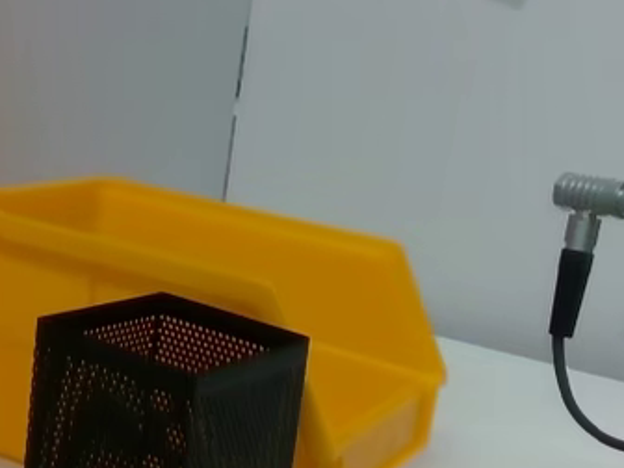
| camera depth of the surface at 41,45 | 0.645 metres |
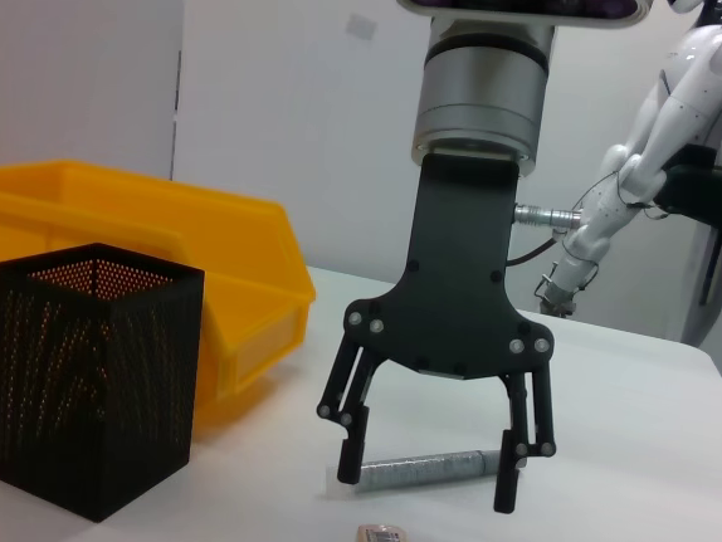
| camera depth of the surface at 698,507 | 0.454 metres |
